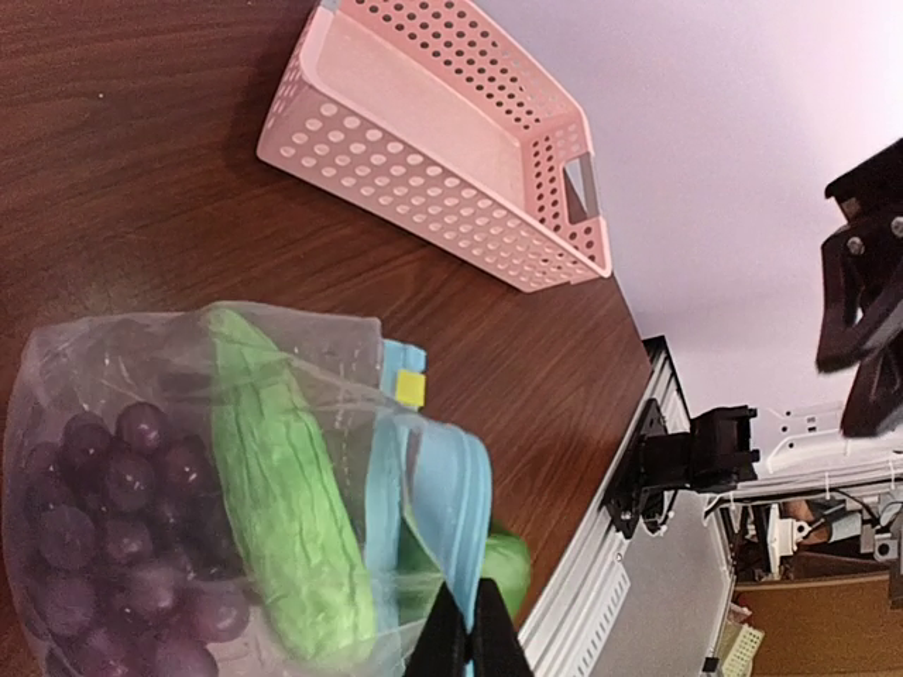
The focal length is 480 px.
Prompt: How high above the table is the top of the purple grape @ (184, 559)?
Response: Its top is 1.8 centimeters up.

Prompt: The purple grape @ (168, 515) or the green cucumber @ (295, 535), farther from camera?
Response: the purple grape

